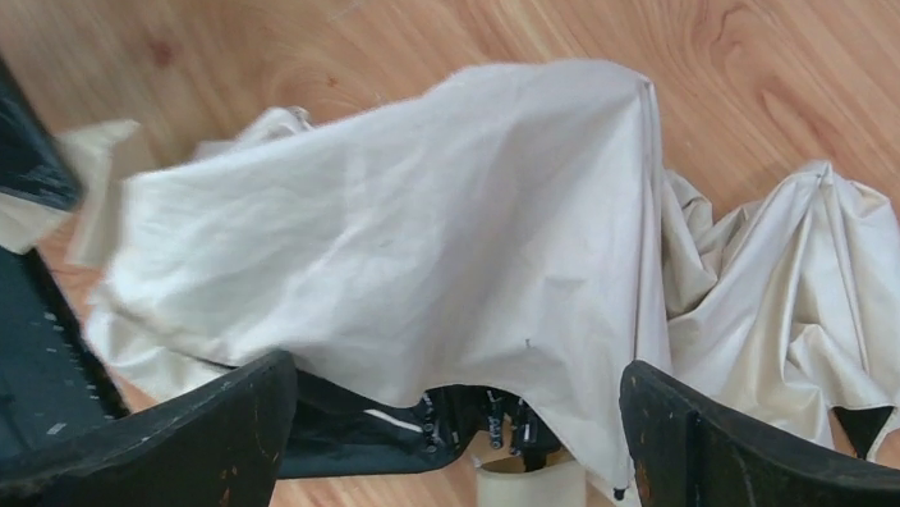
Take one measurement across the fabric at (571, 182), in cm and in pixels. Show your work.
Actual size: about 10.7 cm
Edge pixels: (525, 397), (597, 62)
Apparent size = sqrt((597 - 525)^2 + (397 - 62)^2) = 343 px
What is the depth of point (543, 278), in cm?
17.0
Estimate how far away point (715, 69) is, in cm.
27.1
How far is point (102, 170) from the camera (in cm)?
24.6
